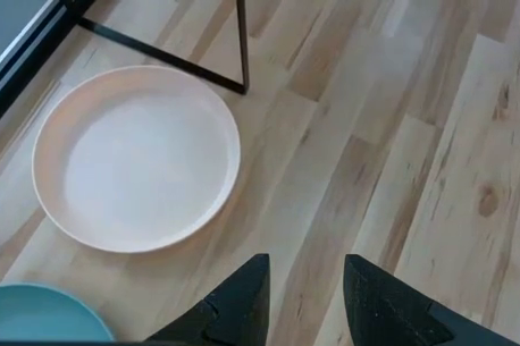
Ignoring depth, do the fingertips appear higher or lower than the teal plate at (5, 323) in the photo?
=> Higher.
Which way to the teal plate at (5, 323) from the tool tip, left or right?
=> left
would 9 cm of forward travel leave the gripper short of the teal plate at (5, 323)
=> Yes.
